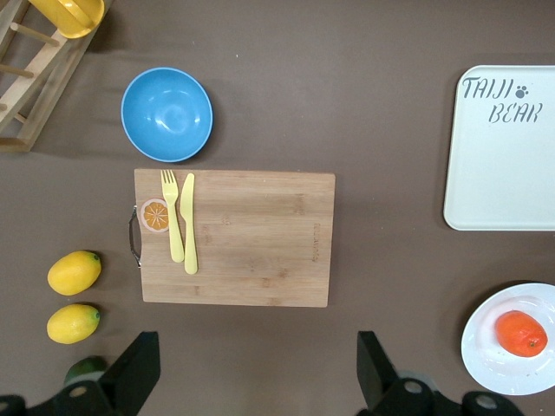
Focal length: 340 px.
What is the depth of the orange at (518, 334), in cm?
59.1
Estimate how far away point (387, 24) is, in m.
0.510
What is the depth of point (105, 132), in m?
0.547
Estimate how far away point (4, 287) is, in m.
0.605
